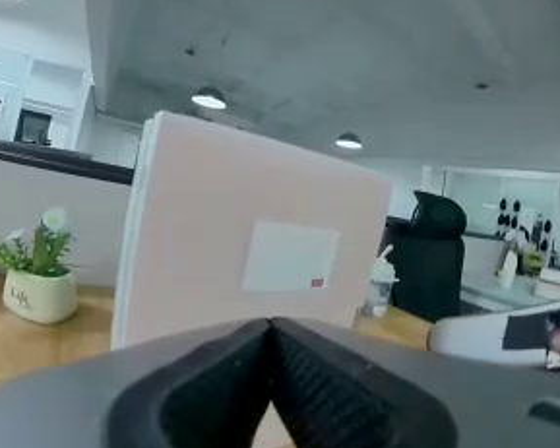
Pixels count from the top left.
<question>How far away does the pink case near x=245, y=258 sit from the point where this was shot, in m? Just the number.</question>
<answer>0.23</answer>
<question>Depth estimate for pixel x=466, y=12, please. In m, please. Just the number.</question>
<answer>2.56</answer>
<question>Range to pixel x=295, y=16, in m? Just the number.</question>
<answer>3.24</answer>
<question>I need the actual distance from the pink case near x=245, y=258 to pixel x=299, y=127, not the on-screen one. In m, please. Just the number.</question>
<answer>6.79</answer>
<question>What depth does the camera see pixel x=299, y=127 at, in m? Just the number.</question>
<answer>6.59</answer>
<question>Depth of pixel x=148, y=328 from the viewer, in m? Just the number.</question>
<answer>0.20</answer>
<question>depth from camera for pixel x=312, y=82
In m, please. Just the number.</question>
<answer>5.02</answer>
